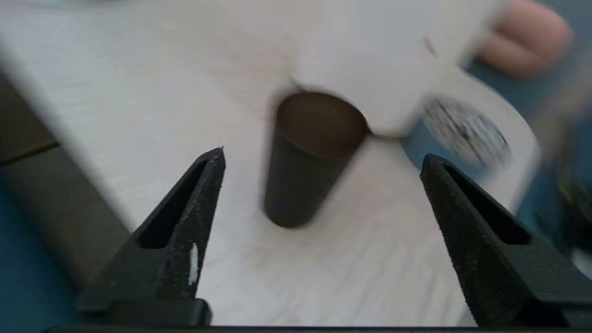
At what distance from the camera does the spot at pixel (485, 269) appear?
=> 87 mm
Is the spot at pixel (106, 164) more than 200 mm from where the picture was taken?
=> yep
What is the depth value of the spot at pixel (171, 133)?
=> 346 mm
